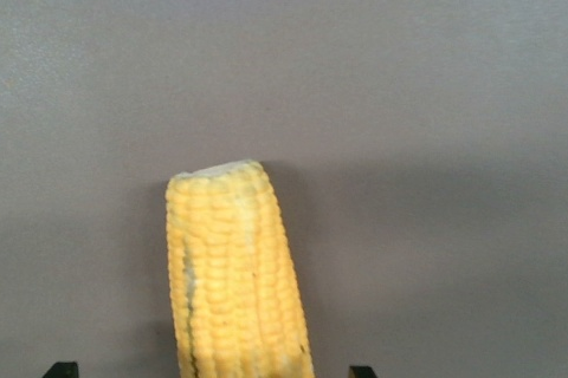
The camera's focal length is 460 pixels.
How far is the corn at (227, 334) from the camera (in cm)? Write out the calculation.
Actual size ~ 4.4 cm
Edge pixels: (178, 343), (304, 322)
Size in pixels = sqrt((304 - 178)**2 + (343 - 322)**2) = 128 px
Depth = focal length * actual size / size in pixels = 460 * 4.4 / 128 = 15.8 cm
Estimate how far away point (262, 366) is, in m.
0.15
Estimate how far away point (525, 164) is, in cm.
18.6
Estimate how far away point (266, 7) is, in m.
0.17
